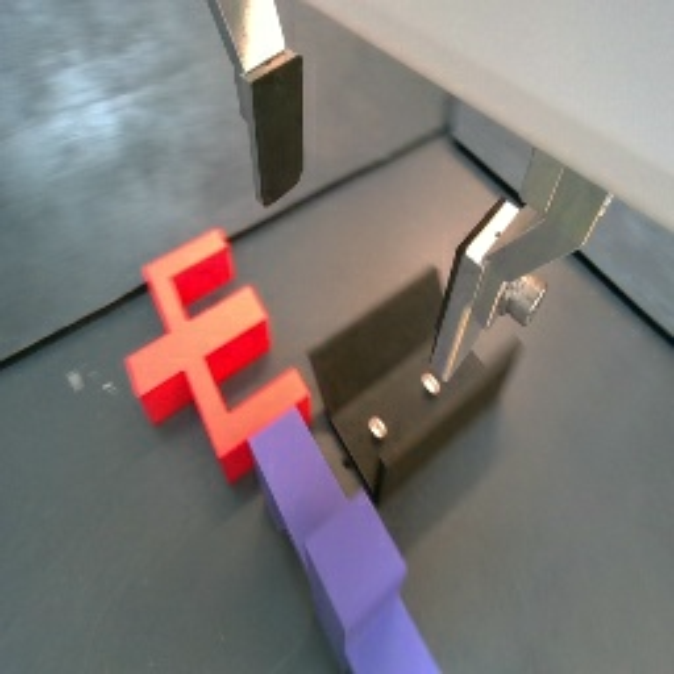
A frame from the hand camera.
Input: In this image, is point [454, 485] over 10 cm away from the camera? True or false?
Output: True.
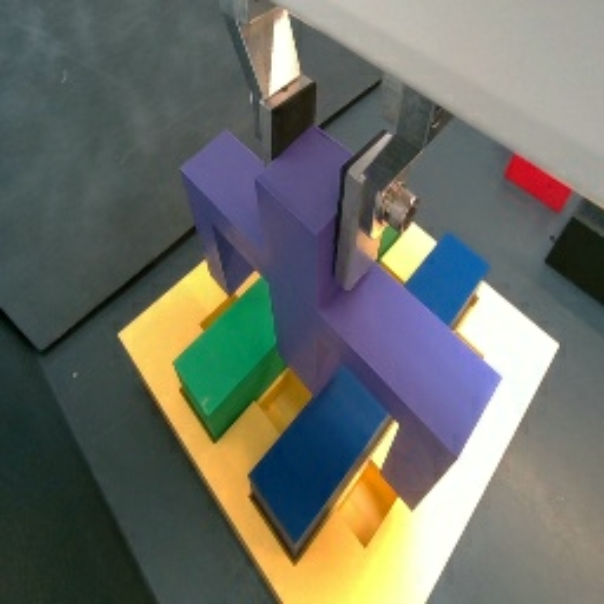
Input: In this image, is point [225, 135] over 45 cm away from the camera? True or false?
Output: False.
